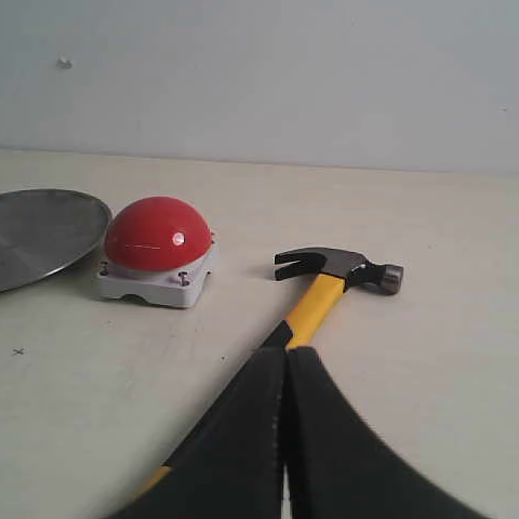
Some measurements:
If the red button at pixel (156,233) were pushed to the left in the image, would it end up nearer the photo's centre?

no

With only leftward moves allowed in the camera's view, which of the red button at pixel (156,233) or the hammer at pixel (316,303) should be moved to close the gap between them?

the hammer

